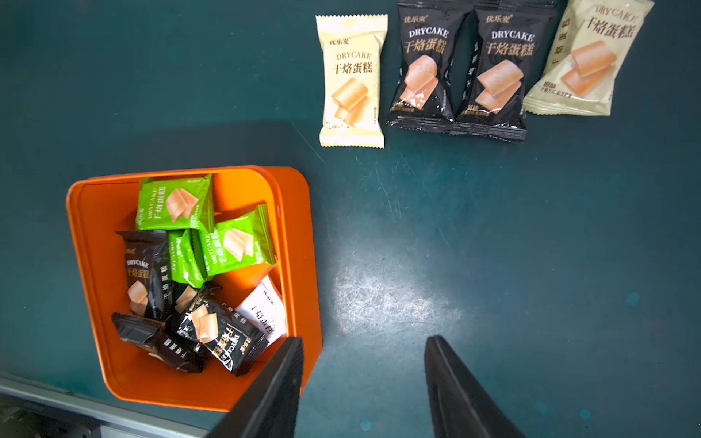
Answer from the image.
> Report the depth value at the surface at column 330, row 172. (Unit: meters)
0.224
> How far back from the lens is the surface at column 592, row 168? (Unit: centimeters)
19.0
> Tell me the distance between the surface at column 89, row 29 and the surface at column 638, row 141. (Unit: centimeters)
49.9
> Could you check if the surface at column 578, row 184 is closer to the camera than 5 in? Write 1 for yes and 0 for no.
0
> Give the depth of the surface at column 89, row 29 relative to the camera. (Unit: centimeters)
24.7
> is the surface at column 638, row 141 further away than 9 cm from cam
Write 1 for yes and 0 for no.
1
